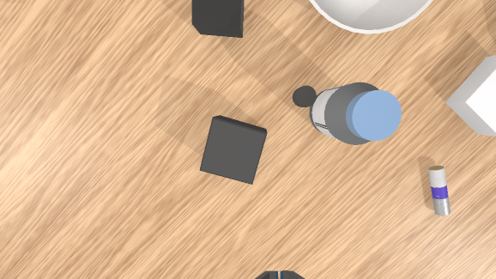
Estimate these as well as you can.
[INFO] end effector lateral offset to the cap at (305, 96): right by 0.03 meters
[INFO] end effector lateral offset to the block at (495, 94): right by 0.20 meters
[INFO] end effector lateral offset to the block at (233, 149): left by 0.03 meters
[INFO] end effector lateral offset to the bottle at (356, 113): right by 0.05 meters
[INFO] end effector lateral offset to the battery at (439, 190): right by 0.17 meters
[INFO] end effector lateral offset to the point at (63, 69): left by 0.19 meters
